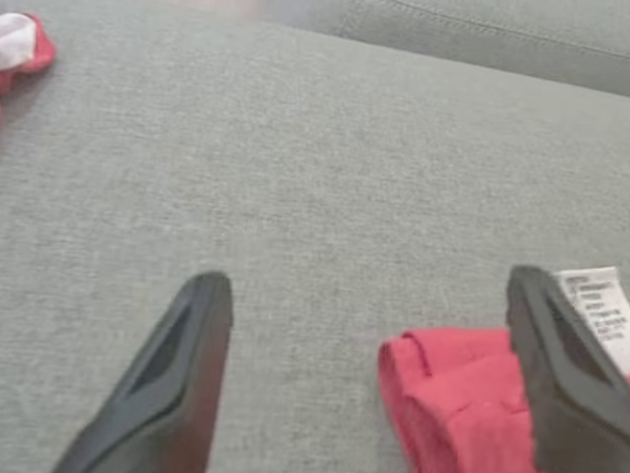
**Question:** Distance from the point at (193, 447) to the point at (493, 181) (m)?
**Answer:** 0.249 metres

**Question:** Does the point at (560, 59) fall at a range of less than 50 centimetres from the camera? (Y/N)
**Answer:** N

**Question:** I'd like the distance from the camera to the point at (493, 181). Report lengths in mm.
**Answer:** 310 millimetres

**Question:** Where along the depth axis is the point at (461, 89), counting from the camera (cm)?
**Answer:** 38.6 centimetres

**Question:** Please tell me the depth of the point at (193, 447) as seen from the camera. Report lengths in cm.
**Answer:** 8.4 centimetres

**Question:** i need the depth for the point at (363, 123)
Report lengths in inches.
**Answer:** 12.9 inches

